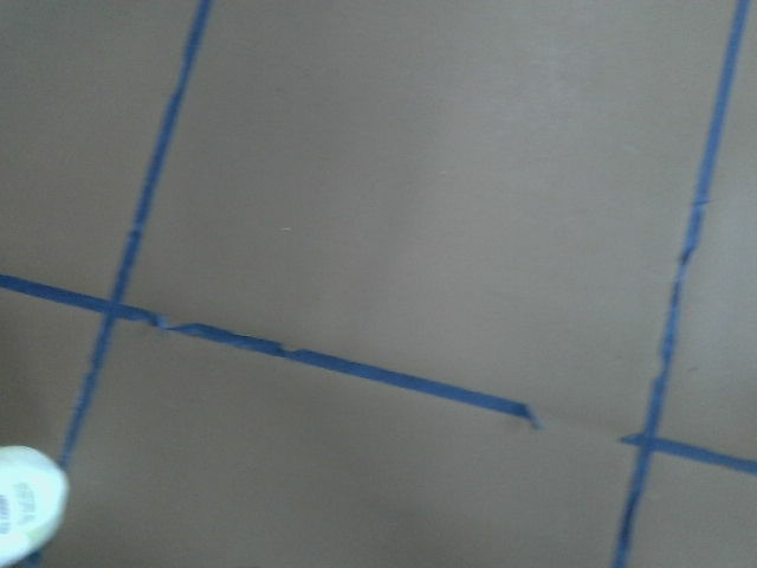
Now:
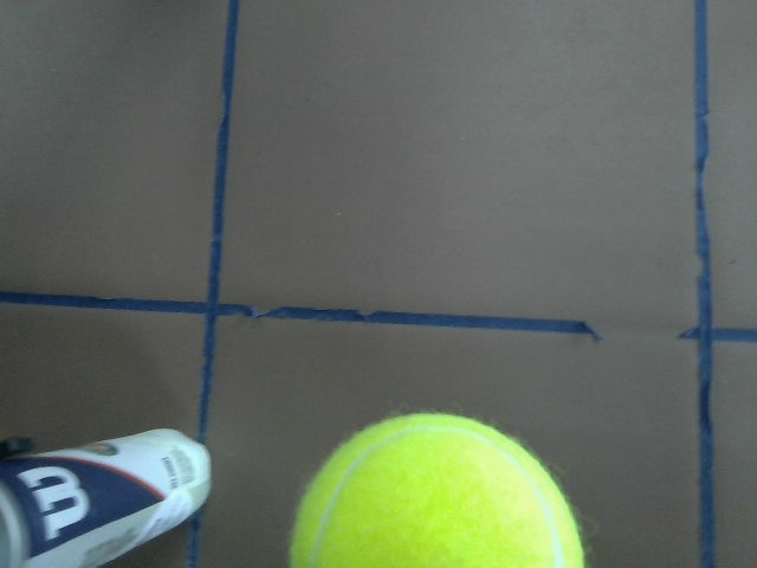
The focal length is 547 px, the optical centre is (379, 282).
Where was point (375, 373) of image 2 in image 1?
[287, 418]
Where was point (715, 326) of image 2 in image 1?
[659, 435]
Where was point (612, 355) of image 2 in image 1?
[547, 446]
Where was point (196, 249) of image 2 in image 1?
[106, 235]
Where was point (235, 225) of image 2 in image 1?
[158, 217]
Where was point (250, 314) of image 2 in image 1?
[156, 324]
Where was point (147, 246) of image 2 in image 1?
[47, 220]
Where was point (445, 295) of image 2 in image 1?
[382, 345]
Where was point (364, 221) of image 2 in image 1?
[308, 244]
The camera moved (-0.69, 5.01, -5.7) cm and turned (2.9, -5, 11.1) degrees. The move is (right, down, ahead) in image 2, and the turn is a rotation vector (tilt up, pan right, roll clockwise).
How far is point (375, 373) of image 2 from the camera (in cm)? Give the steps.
Match in image 1: (287, 418)
Lens distortion: small
Corrected for the turn = (287, 418) rotated by (-2.9, 5, -11.1) degrees = (365, 457)
Disparity in y = 457 - 373 = 84 px
Pixels from centre = 457 - 282 = 175 px
Depth = (focal length * move down - pixels from centre * move ahead) / disparity = (547 * 5.01 - 175 * (-5.7)) / 84 = (2740.47 - (-997.5)) / 84 = 3737.97 / 84 = 44.5 cm
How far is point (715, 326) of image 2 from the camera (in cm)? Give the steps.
Match in image 1: (659, 435)
Lens distortion: small
Corrected for the turn = (659, 435) rotated by (-2.9, 5, -11.1) degrees = (756, 408)
Disparity in y = 408 - 326 = 82 px
Pixels from centre = 408 - 282 = 126 px
Depth = (focal length * move down - pixels from centre * move ahead) / disparity = (547 * 5.01 - 126 * (-5.7)) / 82 = (2740.47 - (-718.2)) / 82 = 3458.67 / 82 = 42.2 cm
